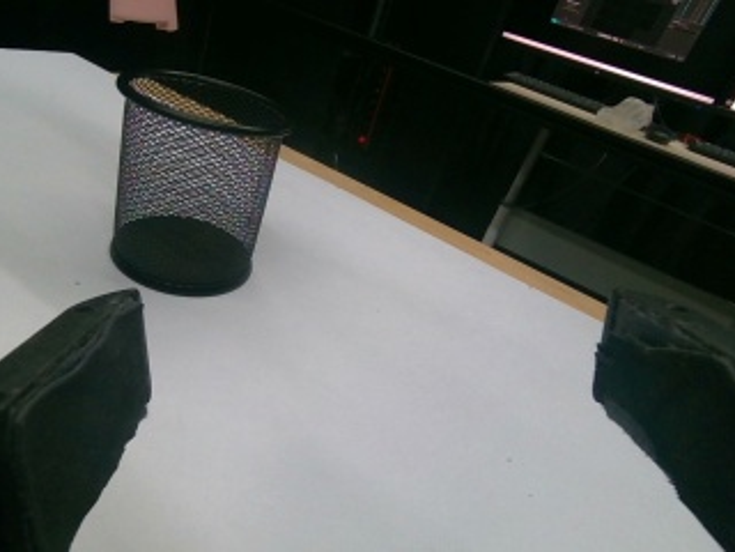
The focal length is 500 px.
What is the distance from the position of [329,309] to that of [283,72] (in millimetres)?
1436

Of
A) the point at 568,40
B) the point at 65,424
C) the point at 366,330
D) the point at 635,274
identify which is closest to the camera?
the point at 65,424

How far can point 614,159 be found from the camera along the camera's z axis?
1.622 metres

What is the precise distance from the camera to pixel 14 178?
12.30 inches

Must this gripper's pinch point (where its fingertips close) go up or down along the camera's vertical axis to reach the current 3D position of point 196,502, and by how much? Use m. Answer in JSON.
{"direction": "down", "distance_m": 0.074}

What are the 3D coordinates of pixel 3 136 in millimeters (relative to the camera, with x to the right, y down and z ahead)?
(-275, -105, 354)

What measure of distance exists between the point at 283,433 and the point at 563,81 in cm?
158.8

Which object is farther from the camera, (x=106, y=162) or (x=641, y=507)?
(x=106, y=162)

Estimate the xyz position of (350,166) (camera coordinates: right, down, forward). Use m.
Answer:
(-0.072, -0.432, 1.984)

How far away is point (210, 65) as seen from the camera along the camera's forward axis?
1455 millimetres

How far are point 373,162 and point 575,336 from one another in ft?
5.336

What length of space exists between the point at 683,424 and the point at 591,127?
3.726ft

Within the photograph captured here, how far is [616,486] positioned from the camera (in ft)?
0.836

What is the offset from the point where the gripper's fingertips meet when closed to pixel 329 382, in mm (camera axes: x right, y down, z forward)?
(-19, 47, 135)

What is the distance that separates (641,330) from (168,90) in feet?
0.868

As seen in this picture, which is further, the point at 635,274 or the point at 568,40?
the point at 635,274

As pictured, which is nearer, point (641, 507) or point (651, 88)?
point (641, 507)

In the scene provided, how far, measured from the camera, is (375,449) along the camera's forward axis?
0.222 m

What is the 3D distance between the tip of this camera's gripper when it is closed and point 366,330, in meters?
0.187

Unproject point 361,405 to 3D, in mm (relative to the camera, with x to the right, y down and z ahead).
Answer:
(-3, 63, 242)

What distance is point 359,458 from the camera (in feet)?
0.704

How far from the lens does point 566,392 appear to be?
0.314 meters

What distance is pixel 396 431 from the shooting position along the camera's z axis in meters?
0.236

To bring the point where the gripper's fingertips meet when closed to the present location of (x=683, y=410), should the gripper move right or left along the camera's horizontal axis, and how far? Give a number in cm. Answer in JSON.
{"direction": "right", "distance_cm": 4.4}

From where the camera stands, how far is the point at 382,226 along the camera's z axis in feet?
1.452

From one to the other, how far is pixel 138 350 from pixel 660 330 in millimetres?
80

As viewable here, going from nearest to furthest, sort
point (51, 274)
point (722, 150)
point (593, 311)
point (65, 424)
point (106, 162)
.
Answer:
point (65, 424) < point (51, 274) < point (106, 162) < point (593, 311) < point (722, 150)
